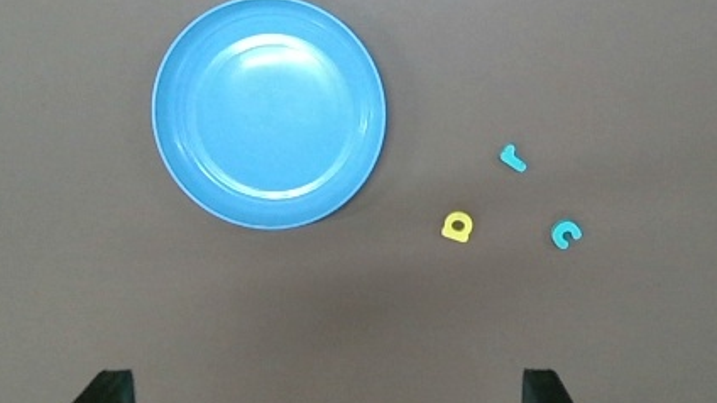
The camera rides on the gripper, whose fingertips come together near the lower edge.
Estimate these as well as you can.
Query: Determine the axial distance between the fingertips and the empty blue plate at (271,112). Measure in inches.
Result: 16.3 in
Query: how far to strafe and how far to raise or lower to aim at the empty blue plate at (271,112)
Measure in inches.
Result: 3.1 in left, then 1.8 in up
